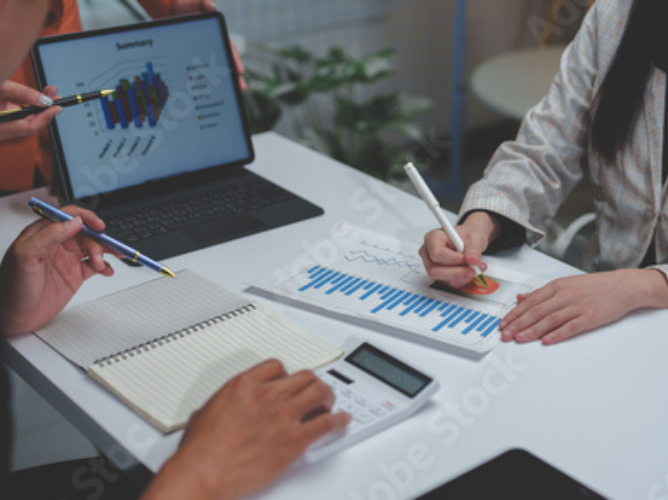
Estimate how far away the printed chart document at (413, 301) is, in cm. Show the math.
Endpoints: (272, 272), (501, 340)
Actual span ≈ 32.1 cm
Span in pixels = √((501 − 272)² + (340 − 272)²) = 239 px
Focal length ≈ 930 px
Distance from the camera = focal length × actual span ÷ span in pixels = 930 × 32.1 ÷ 239 = 124.9 cm
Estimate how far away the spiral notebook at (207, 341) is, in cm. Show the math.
Endpoints: (36, 333), (339, 356)
Actual span ≈ 36.8 cm
Span in pixels = √((339 − 36)² + (356 − 333)²) = 304 px
Distance from the camera = focal length × actual span ÷ span in pixels = 930 × 36.8 ÷ 304 = 112.6 cm
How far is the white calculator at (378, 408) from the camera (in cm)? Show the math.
Endpoints: (304, 455), (438, 388)
Actual span ≈ 16.4 cm
Span in pixels = √((438 − 304)² + (455 − 388)²) = 150 px
Distance from the camera = focal length × actual span ÷ span in pixels = 930 × 16.4 ÷ 150 = 101.7 cm
